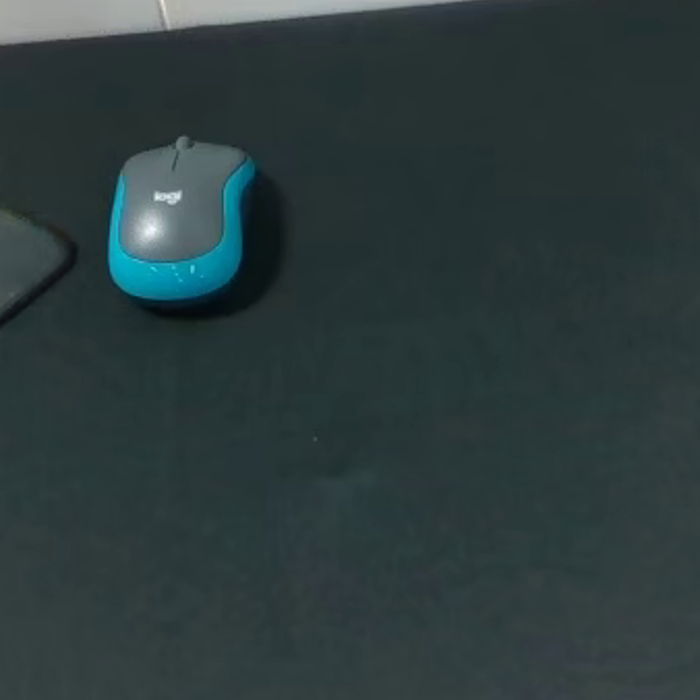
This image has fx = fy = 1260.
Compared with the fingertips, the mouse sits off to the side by six centimetres left.
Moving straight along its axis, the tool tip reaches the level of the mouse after thirty-nine centimetres.
